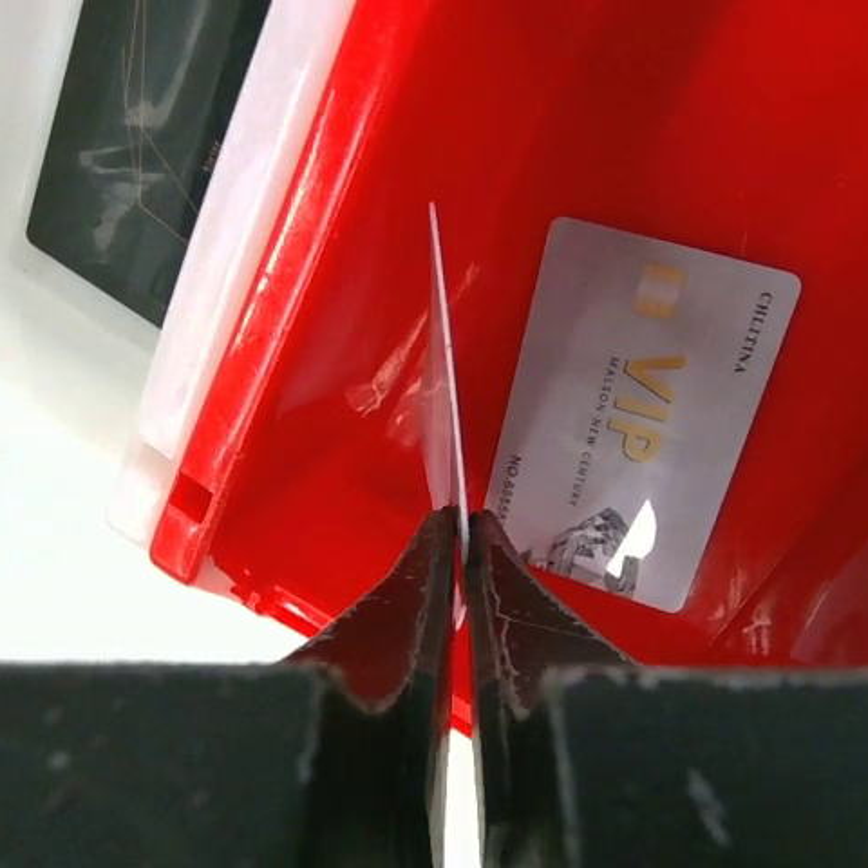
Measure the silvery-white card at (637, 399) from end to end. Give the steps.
Physical span ≈ 8.4 cm
Edge pixels: (588, 584), (678, 246)
Span in the image = √((678 - 588)² + (584 - 246)²) = 350 px
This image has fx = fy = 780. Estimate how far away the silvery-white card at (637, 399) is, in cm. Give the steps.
Depth = focal length × physical span / span in the image = 780 × 8.4 / 350 = 18.7 cm
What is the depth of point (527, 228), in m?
0.174
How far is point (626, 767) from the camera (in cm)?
3.2
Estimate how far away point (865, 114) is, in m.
0.149
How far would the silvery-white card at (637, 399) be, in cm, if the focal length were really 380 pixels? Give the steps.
Depth = focal length × physical span / span in the image = 380 × 8.4 / 350 = 9.1 cm
